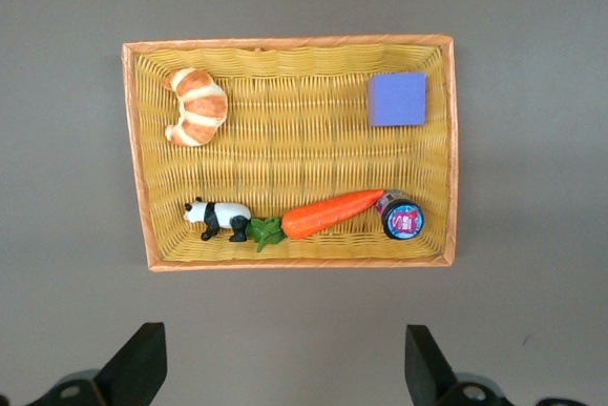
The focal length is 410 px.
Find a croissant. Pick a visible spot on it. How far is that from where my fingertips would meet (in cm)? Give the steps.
Where the fingertips would meet: pixel (285, 349), depth ≈ 16.4 cm
Croissant: pixel (204, 103), depth ≈ 50.0 cm
Forward = object depth - fingertip depth = 50.0 - 16.4 = 33.6 cm
Right of the fingertips ≈ -12.1 cm
Down from the fingertips ≈ -17.4 cm
Distance = sqrt(forward^2 + right^2 + down^2) = sqrt(33.6^2 + (-12.1)^2 + (-17.4)^2) = 39.7 cm
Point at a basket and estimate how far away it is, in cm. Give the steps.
Position in the image: (297, 143)
Edge pixels: (133, 157), (457, 149)
Size in pixels = sqrt((457 - 133)^2 + (157 - 149)^2) = 324 px
Physical size ≈ 39.8 cm
Depth = focal length * physical size / size in pixels = 410 * 39.8 / 324 = 50.4 cm
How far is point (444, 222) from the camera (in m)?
0.512
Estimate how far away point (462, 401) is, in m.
0.101
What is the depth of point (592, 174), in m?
0.563
